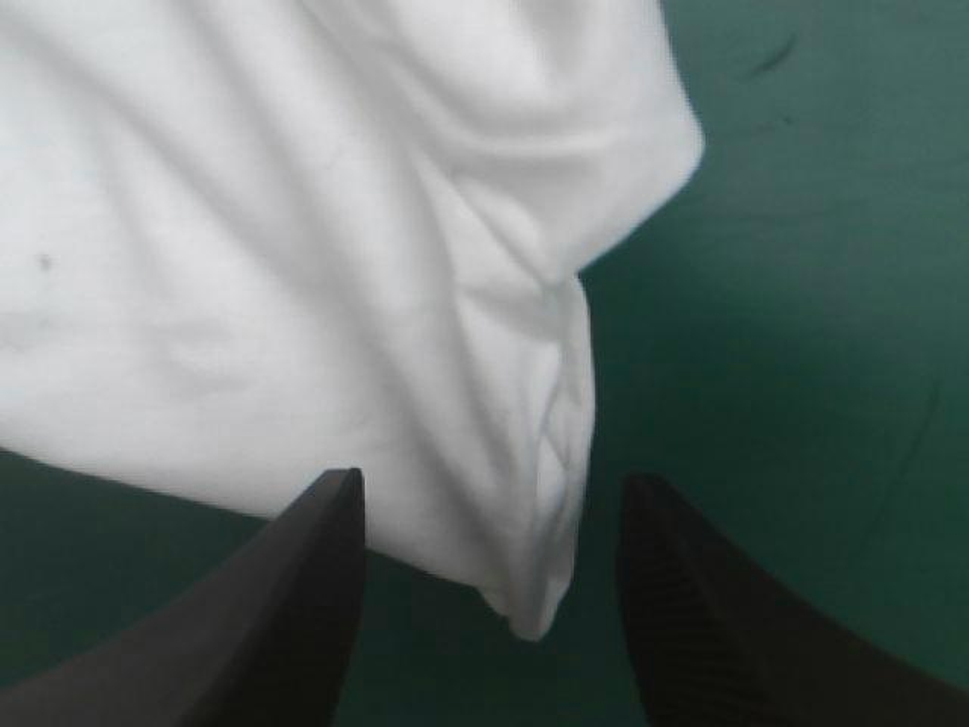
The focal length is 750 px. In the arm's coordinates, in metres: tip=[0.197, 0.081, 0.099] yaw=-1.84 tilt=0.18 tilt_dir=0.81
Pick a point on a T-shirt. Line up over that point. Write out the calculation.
T-shirt: at (300, 226)
Going straight down, the gripper lands at: (499, 497)
Error right in the picture ≈ -0.036 m
Error up in the picture ≈ 0.046 m
Picture right, in the arm's axes = (cos(yaw), sin(yaw)) = (cos(-1.84), sin(-1.84)) = (-0.266, -0.964)
Picture up, in the arm's axes = (-sin(yaw), cos(yaw)) = (0.964, -0.266)
Move = error right · picture right + error up · picture up = -0.036 · (-0.266, -0.964) + 0.046 · (0.964, -0.266) = (0.054, 0.022) m
Goal = tip + move = (0.197, 0.081) + (0.054, 0.022) = (0.251, 0.103) m
Length of the move = √(0.054² + 0.022²) = 0.058 m
Already lined up (within 0.02 m)? 0.058 ≥ 0.02, so no
